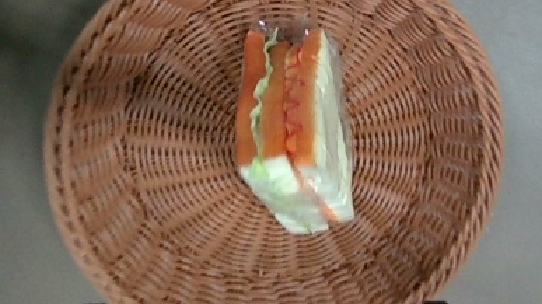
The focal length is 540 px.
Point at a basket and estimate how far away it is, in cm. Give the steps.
Location: (142, 170)
Edge pixels: (45, 144), (502, 144)
Apparent span = 502 - 45 = 457 px
True span ≈ 28.7 cm
Distance from the camera = focal length * true span / apparent span = 540 * 28.7 / 457 = 33.9 cm
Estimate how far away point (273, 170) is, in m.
0.26
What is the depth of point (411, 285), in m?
0.39
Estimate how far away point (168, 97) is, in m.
0.36
